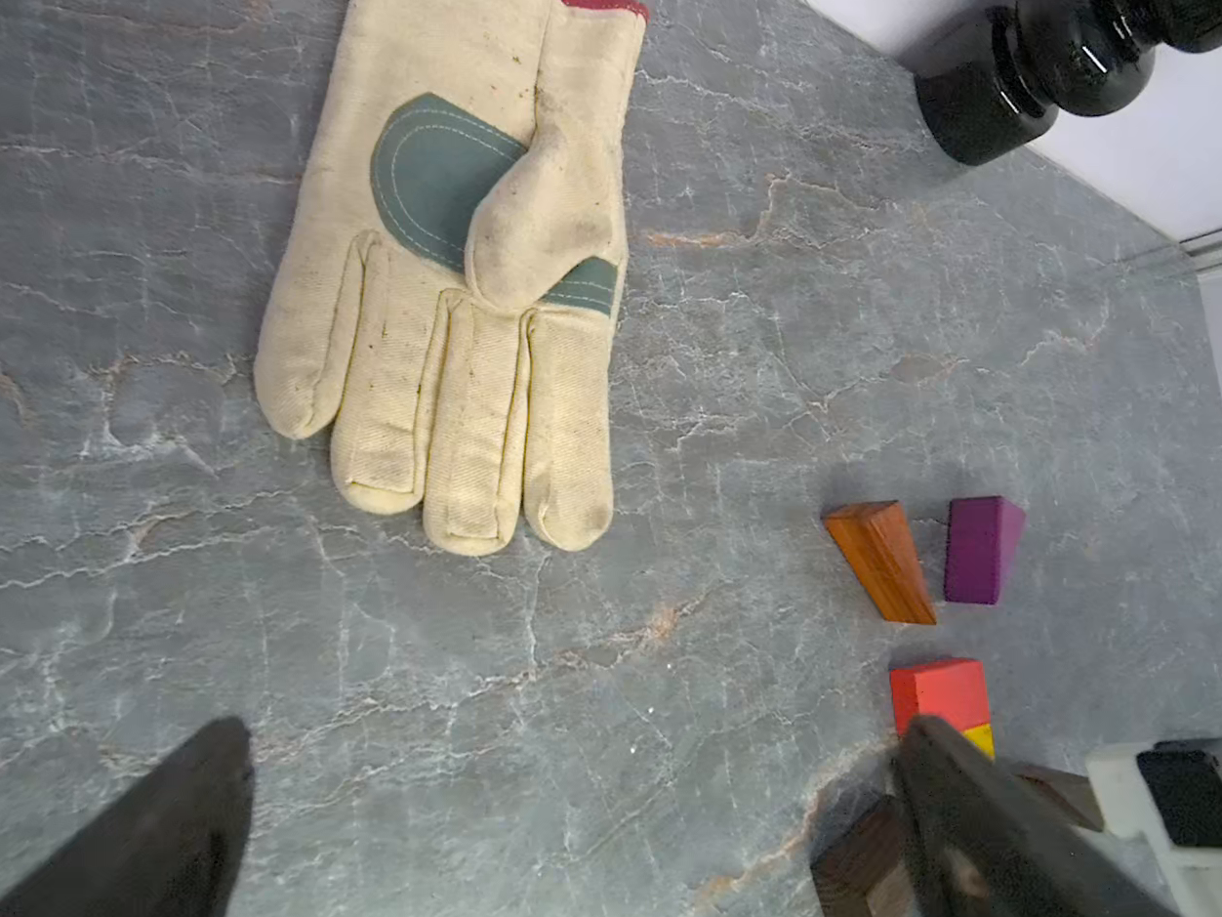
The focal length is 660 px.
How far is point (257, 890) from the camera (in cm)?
19.6
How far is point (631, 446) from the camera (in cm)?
29.3
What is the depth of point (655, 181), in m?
0.332
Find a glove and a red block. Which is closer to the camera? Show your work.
Glove: at (439, 323), depth ≈ 24.7 cm
Red block: at (940, 689), depth ≈ 33.9 cm
Depths: 24.7 < 33.9
Answer: glove
